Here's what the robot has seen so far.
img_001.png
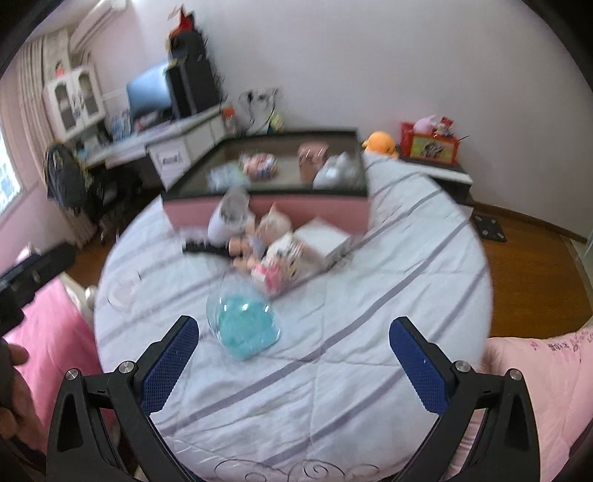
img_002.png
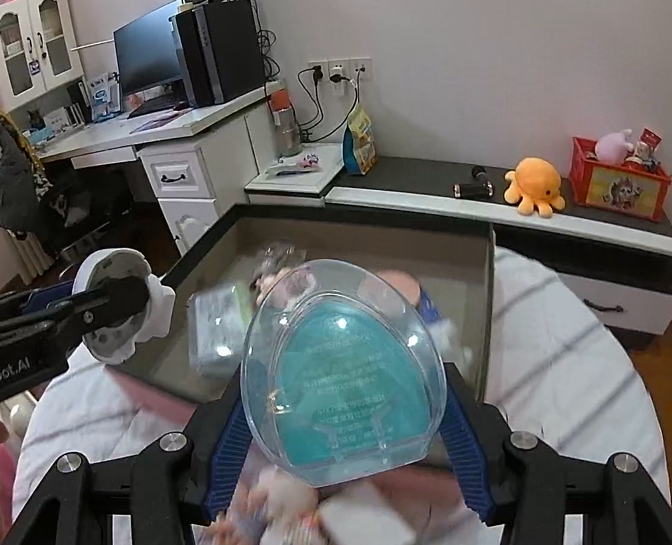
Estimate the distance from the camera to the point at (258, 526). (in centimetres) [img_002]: 17.7 cm
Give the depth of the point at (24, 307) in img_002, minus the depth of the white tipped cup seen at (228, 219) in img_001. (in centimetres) -9.2 cm
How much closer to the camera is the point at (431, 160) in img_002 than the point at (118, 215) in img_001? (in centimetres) 26.2 cm
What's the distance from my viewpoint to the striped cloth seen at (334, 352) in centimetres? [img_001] 17.0 cm
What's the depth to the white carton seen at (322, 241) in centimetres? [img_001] 23.4 cm
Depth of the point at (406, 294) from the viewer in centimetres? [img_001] 19.6 cm
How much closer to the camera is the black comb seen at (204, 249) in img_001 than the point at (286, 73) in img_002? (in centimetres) 105.7 cm
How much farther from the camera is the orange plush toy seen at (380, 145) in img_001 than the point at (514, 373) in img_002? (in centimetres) 74.8 cm
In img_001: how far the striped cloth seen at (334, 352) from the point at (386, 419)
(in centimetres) 7.1 cm
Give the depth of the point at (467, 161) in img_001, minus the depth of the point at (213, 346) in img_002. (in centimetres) 83.0 cm
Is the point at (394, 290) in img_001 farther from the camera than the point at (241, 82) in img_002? no
